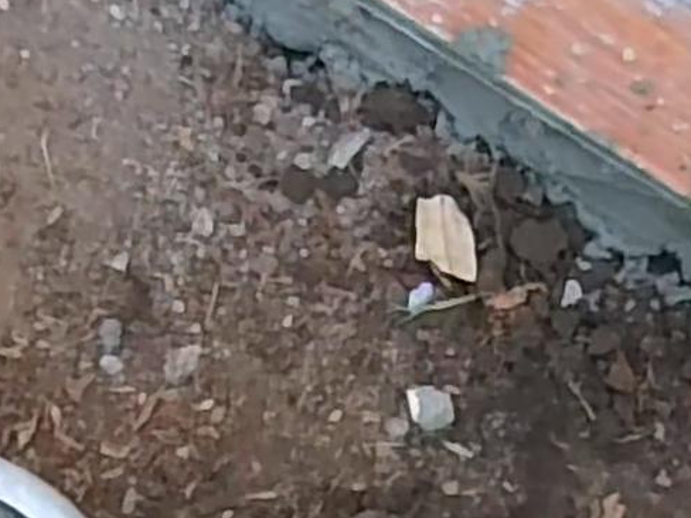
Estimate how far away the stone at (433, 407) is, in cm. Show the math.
Endpoints: (408, 409), (454, 410)
Actual size ~ 2.6 cm
Size in pixels = sqrt((454 - 408)**2 + (410 - 409)**2) = 46 px
Focal length ~ 1040 px
Depth = focal length * actual size / size in pixels = 1040 * 2.6 / 46 = 58.8 cm
